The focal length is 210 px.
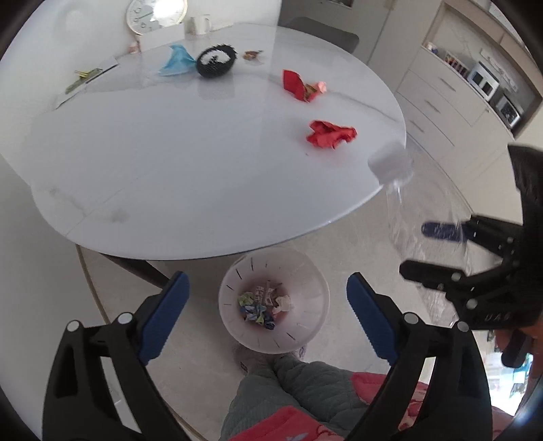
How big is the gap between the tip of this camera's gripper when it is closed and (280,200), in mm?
168

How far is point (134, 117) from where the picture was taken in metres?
0.329

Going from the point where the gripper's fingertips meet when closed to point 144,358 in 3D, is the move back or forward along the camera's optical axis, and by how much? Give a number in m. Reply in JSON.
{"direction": "back", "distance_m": 0.073}

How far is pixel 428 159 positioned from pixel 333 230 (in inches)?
58.47

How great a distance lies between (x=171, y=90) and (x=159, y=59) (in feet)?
0.923

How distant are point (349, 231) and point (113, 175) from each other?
1133mm

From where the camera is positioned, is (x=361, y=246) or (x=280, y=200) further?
(x=361, y=246)

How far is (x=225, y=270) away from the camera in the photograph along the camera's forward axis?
0.965m

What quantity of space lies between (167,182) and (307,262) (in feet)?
1.200

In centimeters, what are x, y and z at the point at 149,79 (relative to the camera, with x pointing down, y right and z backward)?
(-38.0, -31.8, -39.9)

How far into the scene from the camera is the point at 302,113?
378mm

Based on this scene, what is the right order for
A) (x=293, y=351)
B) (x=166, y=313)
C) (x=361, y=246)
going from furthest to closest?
(x=361, y=246)
(x=293, y=351)
(x=166, y=313)

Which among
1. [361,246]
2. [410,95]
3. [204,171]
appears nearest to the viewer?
[204,171]

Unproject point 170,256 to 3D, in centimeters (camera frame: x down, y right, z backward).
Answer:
(4.4, -11.9, -23.5)

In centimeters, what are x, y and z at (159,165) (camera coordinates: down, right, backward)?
(-8.6, -16.8, -28.7)

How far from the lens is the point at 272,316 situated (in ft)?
2.000

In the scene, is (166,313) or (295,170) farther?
(295,170)

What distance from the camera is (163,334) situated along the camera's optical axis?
0.077 metres

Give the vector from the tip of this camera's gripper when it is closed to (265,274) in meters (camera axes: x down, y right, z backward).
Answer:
(0.131, -0.007, -0.493)

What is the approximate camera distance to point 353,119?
1.306 feet

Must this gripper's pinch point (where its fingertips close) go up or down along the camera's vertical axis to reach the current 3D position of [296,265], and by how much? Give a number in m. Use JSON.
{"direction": "down", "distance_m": 0.083}

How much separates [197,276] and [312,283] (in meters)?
0.623

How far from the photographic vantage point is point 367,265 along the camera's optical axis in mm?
1062

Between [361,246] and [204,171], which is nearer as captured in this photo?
[204,171]

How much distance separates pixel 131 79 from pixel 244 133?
1.449 ft

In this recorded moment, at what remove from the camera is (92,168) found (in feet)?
0.884

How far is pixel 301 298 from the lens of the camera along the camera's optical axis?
0.583 meters
